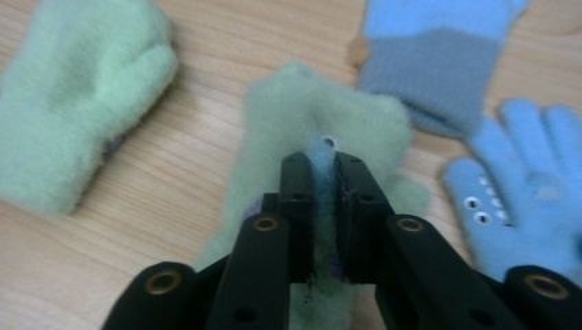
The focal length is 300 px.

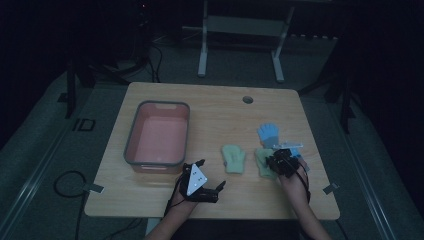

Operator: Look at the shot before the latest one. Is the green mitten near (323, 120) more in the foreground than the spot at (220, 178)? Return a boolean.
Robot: True
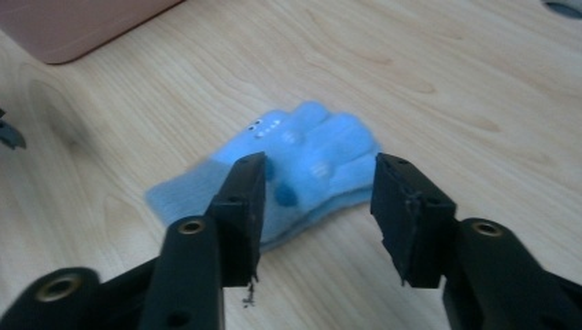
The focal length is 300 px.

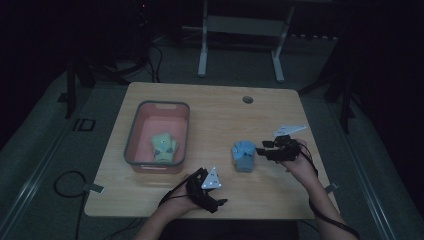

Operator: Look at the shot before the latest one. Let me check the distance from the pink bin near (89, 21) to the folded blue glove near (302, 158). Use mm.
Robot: Approximately 223 mm.
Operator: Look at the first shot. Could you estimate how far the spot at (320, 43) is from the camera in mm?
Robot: Approximately 165 mm.
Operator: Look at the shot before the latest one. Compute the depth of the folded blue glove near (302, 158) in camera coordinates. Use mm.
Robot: Approximately 175 mm.
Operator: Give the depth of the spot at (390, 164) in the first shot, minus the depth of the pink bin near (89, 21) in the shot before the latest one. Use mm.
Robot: -153 mm.
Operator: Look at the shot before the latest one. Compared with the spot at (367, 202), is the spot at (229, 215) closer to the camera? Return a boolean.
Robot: True
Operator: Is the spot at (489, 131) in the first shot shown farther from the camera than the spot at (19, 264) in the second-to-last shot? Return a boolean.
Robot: False
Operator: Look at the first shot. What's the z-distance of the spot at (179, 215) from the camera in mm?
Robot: Approximately 129 mm.
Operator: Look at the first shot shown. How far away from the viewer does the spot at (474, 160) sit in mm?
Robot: Approximately 134 mm.
